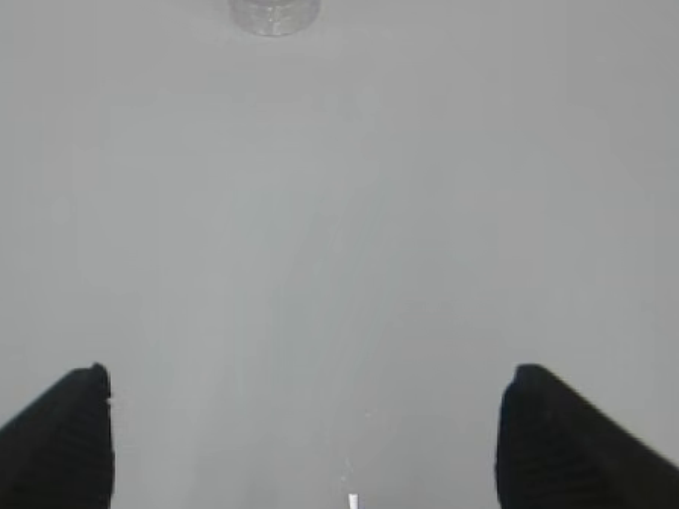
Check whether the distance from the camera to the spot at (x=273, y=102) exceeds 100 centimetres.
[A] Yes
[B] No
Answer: B
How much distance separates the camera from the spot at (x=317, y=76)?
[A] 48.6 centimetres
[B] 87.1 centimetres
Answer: A
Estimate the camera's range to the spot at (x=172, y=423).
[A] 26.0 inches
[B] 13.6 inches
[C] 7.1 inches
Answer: B
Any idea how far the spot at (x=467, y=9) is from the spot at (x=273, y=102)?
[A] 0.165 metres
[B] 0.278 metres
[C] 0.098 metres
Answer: A
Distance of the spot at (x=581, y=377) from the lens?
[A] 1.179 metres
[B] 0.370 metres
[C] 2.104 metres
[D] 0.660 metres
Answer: B
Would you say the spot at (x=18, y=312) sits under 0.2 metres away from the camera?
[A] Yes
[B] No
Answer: B
